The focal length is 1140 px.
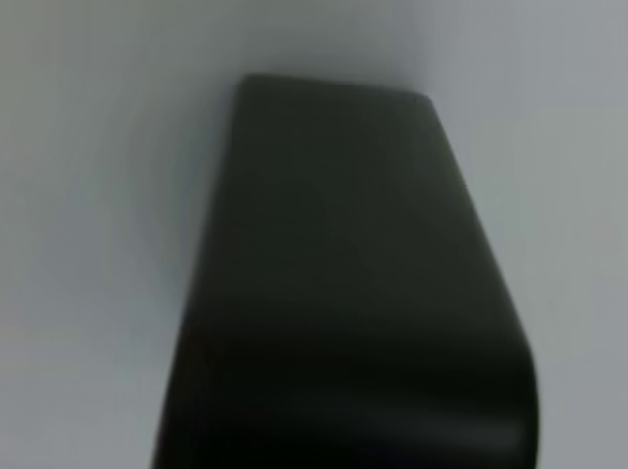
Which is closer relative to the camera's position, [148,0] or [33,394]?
[148,0]

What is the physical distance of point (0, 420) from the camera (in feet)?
0.77

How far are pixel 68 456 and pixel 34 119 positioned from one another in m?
0.07

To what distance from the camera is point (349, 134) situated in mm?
176

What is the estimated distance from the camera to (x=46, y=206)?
216 mm

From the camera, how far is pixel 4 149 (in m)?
0.21

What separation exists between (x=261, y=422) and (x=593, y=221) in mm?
128

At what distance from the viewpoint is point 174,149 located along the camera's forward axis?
212mm

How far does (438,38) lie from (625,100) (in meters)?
0.04

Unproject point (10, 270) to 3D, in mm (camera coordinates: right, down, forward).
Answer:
(-59, 7, 221)

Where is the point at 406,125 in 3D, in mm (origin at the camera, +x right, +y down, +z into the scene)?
(15, -18, 185)

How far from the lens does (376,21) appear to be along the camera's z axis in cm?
20.3

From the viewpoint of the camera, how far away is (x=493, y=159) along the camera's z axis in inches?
8.38

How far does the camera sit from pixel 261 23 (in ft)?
0.67

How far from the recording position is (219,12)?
202 millimetres

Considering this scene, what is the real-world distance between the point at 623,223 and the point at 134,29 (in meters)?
0.10

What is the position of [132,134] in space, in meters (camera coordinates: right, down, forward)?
(-0.034, -0.019, 0.210)

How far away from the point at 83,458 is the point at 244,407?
0.470ft

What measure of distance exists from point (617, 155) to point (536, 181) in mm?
15
